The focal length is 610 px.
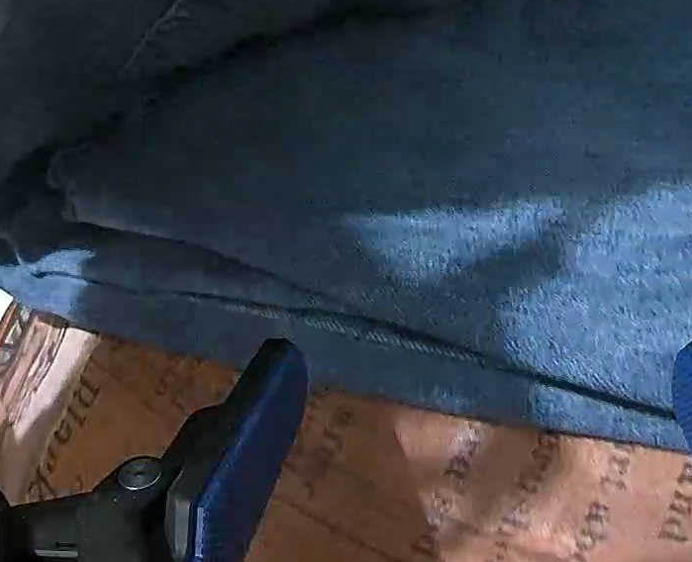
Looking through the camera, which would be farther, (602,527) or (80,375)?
(80,375)

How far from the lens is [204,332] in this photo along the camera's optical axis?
0.170 meters

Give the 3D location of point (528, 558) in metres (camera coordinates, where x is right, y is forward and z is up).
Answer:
(0.036, 0.119, -0.061)

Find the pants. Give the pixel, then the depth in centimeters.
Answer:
[465, 176], 13.7 centimeters

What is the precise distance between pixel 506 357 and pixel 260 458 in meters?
0.056

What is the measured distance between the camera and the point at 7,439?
228mm

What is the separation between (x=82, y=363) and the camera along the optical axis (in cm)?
20.5

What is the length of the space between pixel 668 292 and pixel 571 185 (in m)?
0.033

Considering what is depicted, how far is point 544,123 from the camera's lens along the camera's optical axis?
13.3 cm

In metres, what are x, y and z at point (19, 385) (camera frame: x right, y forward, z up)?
(-0.145, 0.239, -0.049)

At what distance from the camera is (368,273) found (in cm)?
13.7

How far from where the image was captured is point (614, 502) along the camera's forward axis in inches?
4.60

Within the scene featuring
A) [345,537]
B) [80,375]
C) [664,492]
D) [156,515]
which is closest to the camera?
[156,515]

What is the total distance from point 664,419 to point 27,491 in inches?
8.41

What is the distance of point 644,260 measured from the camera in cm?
11.8

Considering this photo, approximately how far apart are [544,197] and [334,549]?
9.6 cm

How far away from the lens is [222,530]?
0.080m

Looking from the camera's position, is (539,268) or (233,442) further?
(539,268)
